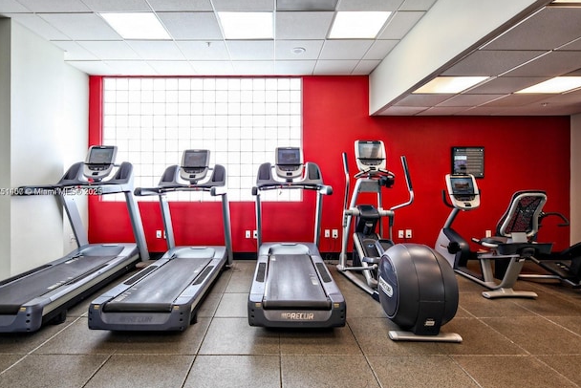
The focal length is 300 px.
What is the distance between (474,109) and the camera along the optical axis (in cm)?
482

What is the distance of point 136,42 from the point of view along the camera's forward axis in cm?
403

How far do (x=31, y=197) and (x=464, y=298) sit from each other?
219 inches

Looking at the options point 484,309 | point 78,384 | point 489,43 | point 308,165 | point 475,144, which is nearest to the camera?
point 78,384

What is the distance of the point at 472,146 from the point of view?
526 cm

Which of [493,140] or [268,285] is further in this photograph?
[493,140]

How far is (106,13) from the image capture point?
3406 mm

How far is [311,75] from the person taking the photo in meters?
5.23

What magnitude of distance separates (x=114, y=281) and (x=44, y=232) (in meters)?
1.19

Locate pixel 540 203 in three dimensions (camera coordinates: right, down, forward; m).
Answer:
(2.92, 0.10, 3.54)

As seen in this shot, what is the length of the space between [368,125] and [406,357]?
3.85 m

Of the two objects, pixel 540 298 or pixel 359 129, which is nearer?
pixel 540 298

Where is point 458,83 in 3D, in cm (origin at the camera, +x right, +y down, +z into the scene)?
(208, -137, 374)

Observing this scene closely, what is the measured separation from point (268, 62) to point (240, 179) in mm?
1985

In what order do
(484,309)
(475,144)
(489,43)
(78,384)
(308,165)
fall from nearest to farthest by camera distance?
(78,384), (489,43), (484,309), (308,165), (475,144)

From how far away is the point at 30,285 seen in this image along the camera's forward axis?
3.05 metres

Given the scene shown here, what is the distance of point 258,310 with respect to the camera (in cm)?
259

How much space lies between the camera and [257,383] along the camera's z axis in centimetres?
199

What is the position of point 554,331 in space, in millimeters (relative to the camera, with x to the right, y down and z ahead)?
(2413, 1253, 2775)

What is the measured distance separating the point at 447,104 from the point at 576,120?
2.62 m

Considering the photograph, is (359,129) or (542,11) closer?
(542,11)

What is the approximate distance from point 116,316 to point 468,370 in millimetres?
2784

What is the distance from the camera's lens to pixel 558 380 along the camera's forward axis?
2078 millimetres
